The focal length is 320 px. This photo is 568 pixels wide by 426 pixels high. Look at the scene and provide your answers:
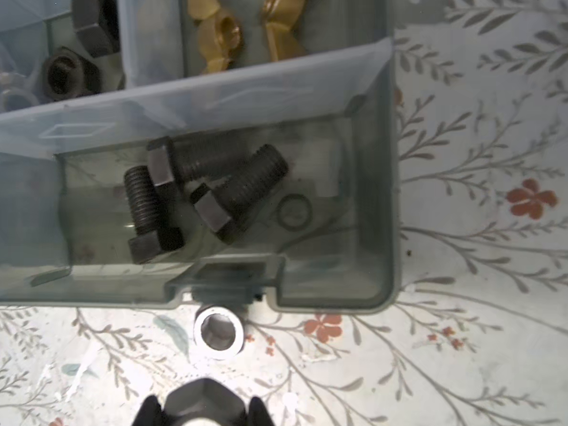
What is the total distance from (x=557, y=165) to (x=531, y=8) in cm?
5.5

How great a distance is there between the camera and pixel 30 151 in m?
0.126

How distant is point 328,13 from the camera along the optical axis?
0.147m

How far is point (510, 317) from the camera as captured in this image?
153 millimetres

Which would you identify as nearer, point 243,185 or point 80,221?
point 243,185

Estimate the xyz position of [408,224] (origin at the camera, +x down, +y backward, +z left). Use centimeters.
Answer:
(0.5, -15.2, -5.0)

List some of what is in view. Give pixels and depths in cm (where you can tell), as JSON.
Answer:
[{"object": "silver nut", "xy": [218, 332], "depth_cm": 15.3}, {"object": "organiser case", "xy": [387, 176]}, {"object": "tabletop", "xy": [506, 388], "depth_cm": 15.4}]

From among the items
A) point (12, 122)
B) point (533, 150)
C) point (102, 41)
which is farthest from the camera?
point (533, 150)

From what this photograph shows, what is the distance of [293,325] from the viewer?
15.4 cm

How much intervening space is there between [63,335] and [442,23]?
22.8 centimetres

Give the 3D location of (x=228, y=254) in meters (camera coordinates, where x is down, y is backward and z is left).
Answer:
(0.018, -0.151, 0.027)

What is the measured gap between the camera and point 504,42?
0.489 ft

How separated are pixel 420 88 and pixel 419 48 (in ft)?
0.048

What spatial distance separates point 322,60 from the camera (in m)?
0.088

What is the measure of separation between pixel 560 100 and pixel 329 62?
0.349 ft

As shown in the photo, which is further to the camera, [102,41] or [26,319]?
[26,319]

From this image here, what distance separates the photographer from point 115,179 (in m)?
0.151

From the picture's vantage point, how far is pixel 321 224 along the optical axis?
151mm
